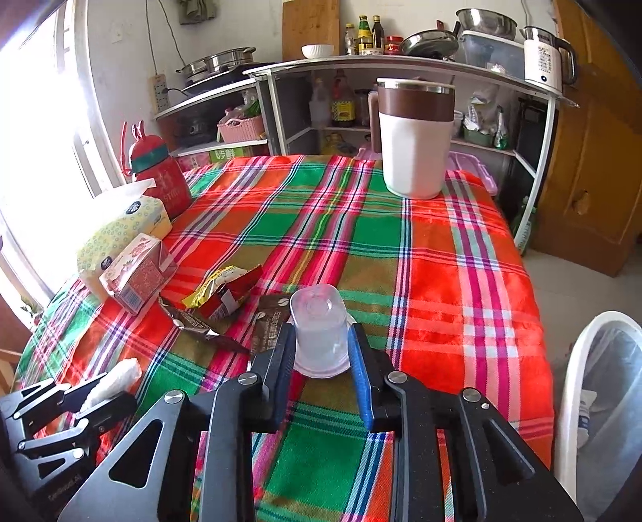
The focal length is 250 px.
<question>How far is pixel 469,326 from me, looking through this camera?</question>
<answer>Around 14.1cm</answer>
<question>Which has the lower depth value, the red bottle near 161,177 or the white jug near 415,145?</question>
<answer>The white jug</answer>
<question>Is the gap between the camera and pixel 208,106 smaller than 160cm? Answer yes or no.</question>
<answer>Yes</answer>
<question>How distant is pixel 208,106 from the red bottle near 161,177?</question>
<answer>Around 100.8cm</answer>
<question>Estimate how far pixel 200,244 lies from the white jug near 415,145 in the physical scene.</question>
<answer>Around 24.8cm</answer>
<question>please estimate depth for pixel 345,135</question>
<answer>Around 107.9cm</answer>
